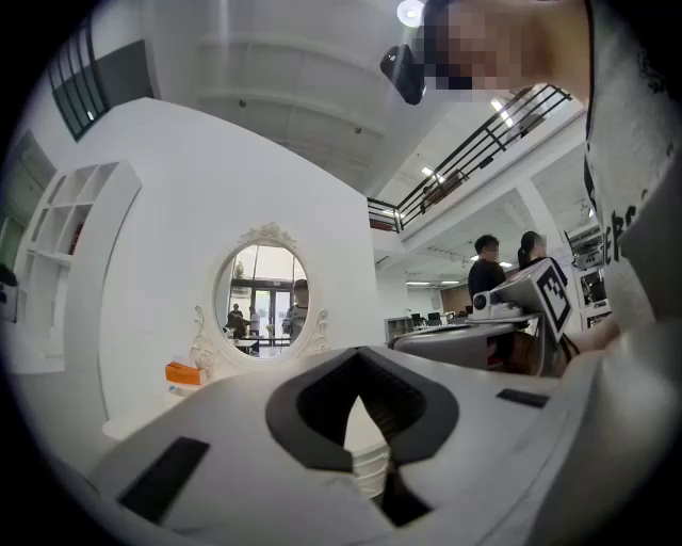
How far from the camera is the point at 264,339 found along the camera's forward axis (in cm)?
66.1

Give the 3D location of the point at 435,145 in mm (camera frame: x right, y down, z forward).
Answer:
(1879, -2703, 2656)

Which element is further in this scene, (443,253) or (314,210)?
(443,253)

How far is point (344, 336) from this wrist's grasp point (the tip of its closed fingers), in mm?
723

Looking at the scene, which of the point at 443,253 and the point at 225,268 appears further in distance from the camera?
the point at 443,253

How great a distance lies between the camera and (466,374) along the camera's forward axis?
2.30 inches

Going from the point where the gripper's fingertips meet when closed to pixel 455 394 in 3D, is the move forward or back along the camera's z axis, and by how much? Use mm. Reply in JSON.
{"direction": "back", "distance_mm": 64}

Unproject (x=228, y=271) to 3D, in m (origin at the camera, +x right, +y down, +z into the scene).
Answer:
(-0.576, 0.001, 0.669)

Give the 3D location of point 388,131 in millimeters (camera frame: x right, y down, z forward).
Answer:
(944, -3250, 2966)

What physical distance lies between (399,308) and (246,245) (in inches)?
155.59

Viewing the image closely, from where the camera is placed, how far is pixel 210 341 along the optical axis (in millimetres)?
529

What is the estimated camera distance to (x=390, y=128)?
2.89 m

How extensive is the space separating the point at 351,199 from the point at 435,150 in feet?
10.86

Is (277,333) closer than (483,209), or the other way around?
(277,333)

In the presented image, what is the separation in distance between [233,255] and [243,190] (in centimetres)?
40.9

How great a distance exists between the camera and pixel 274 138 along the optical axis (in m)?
2.89

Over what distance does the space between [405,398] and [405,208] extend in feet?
12.82

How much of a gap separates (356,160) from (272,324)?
14.227ft

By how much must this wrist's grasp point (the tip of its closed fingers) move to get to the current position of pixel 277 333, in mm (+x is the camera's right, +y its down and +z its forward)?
(-339, 241, 583)

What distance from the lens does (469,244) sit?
10.566ft

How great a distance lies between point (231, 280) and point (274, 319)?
279 mm

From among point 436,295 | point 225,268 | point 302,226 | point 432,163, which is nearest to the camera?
point 225,268

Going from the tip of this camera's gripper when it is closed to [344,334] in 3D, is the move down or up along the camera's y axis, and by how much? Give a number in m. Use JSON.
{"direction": "down", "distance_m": 0.268}

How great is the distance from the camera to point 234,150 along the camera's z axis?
829 millimetres

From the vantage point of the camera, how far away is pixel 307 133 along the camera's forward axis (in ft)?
9.60

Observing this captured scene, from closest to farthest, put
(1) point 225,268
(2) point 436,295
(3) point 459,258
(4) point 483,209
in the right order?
(1) point 225,268 < (4) point 483,209 < (3) point 459,258 < (2) point 436,295

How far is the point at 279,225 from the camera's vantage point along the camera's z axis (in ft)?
2.64
